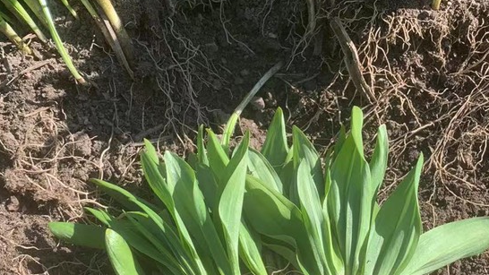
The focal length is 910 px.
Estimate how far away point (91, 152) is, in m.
0.67
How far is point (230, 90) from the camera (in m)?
0.70
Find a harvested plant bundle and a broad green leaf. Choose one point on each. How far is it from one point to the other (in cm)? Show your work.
Harvested plant bundle: pixel (281, 258), depth: about 63.3 cm
Broad green leaf: pixel (450, 246), depth: about 61.8 cm
Offset in the image plane: about 11.5 cm
Depth offset = 63.3 - 61.8 = 1.5 cm
Straight-line distance = sqrt(offset in the image plane^2 + depth offset^2) = sqrt(11.5^2 + 1.5^2) = 11.6 cm
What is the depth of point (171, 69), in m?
0.69
